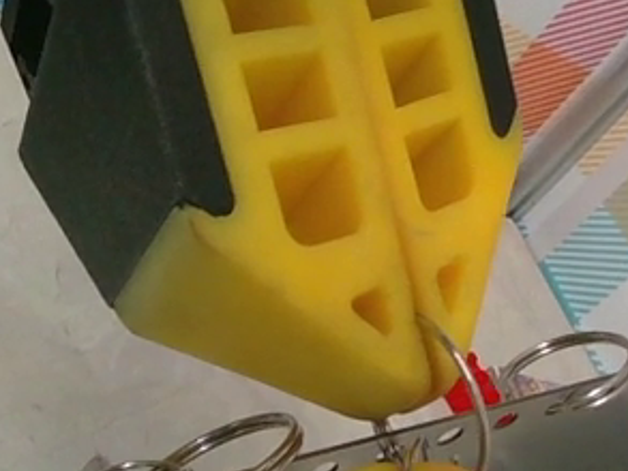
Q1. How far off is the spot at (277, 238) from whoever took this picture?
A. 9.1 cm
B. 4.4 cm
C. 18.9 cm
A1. A

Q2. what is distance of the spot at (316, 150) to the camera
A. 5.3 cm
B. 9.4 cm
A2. B

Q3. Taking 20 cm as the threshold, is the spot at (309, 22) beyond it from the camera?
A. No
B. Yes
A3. A

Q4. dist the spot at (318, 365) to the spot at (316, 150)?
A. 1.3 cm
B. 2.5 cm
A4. B

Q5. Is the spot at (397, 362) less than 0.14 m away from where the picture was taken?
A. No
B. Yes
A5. B

